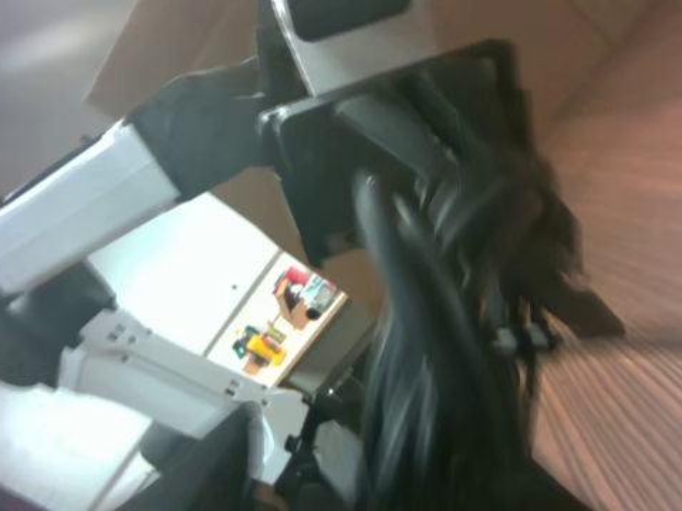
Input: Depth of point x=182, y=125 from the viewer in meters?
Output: Maybe 0.25 meters.
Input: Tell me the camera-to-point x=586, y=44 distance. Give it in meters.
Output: I'd say 0.78 meters.
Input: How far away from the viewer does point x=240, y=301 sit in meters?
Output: It's roughly 2.54 meters from the lens.
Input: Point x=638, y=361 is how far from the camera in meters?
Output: Estimated at 0.34 meters.
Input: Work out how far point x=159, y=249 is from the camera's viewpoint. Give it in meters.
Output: It's 2.52 meters away.
